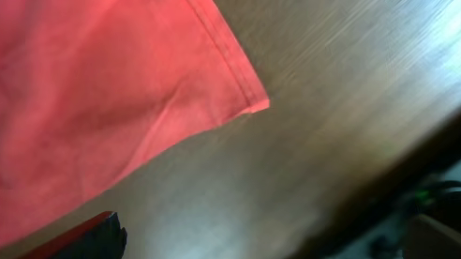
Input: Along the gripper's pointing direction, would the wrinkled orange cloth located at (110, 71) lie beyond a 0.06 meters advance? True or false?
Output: true
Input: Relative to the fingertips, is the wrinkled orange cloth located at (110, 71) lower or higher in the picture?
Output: higher
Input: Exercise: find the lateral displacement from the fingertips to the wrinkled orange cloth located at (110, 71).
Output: left: 112 millimeters
